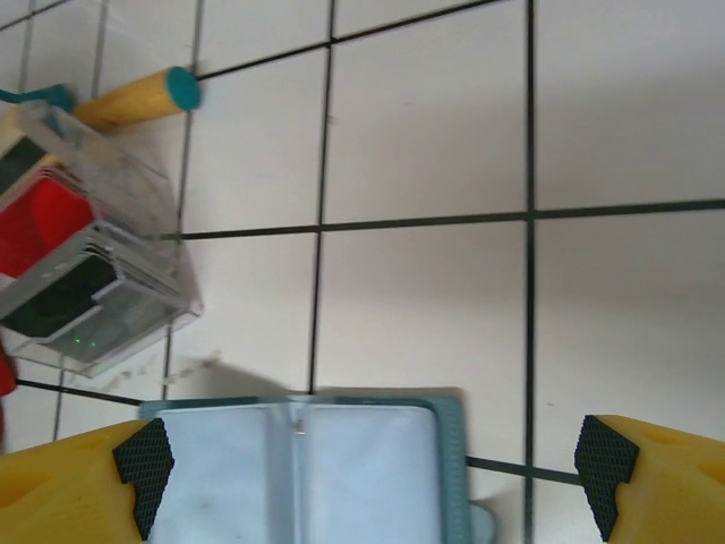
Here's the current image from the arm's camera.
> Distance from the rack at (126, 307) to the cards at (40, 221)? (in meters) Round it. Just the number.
0.07
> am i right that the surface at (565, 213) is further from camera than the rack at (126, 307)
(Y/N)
N
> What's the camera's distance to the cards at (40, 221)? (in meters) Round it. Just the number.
0.24
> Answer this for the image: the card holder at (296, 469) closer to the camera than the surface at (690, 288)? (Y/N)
N
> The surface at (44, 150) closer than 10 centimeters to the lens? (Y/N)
N
